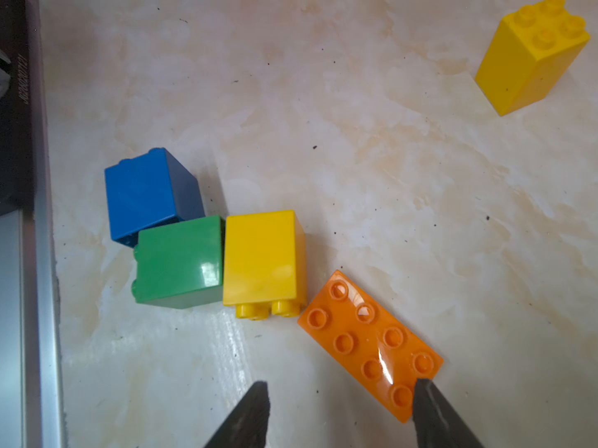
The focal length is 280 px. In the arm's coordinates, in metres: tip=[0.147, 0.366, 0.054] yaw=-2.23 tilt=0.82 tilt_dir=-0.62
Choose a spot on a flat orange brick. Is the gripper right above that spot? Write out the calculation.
Flat orange brick: at (369, 345)
Spot straight below the gripper: (343, 383)
Offset right in the image ≈ 0.012 m
Offset up in the image ≈ 0.017 m
Image right, in the arm's axes = (cos(yaw), sin(yaw)) = (cos(-2.23), sin(-2.23)) = (-0.612, -0.790)
Image up, in the arm's axes = (-sin(yaw), cos(yaw)) = (0.790, -0.612)
Move = offset right * image right + offset up * image up = 0.012 * (-0.612, -0.790) + 0.017 * (0.790, -0.612) = (0.006, -0.020) m
New position = tip + move = (0.147, 0.366) + (0.006, -0.020) = (0.153, 0.346) m
Length of the move = sqrt(0.006^2 + (-0.020)^2) = 0.021 m
Lined up (within 0.02 m)? 0.021 >= 0.02, so no
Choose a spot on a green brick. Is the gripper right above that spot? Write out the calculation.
Green brick: at (177, 262)
Spot straight below the gripper: (343, 383)
Offset right in the image ≈ -0.074 m
Offset up in the image ≈ 0.048 m
Image right, in the arm's axes = (cos(yaw), sin(yaw)) = (cos(-2.23), sin(-2.23)) = (-0.612, -0.790)
Image up, in the arm's axes = (-sin(yaw), cos(yaw)) = (0.790, -0.612)
Move = offset right * image right + offset up * image up = -0.074 * (-0.612, -0.790) + 0.048 * (0.790, -0.612) = (0.083, 0.029) m
New position = tip + move = (0.147, 0.366) + (0.083, 0.029) = (0.230, 0.395) m
Length of the move = sqrt(0.083^2 + 0.029^2) = 0.088 m
Lined up (within 0.02 m)? 0.088 >= 0.02, so no
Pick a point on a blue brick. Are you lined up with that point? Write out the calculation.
Blue brick: at (149, 193)
Spot straight below the gripper: (343, 383)
Offset right in the image ≈ -0.095 m
Offset up in the image ≈ 0.081 m
Image right, in the arm's axes = (cos(yaw), sin(yaw)) = (cos(-2.23), sin(-2.23)) = (-0.612, -0.790)
Image up, in the arm's axes = (-sin(yaw), cos(yaw)) = (0.790, -0.612)
Move = offset right * image right + offset up * image up = -0.095 * (-0.612, -0.790) + 0.081 * (0.790, -0.612) = (0.122, 0.025) m
New position = tip + move = (0.147, 0.366) + (0.122, 0.025) = (0.269, 0.391) m
Length of the move = sqrt(0.122^2 + 0.025^2) = 0.125 m
Lined up (within 0.02 m)? 0.125 >= 0.02, so no
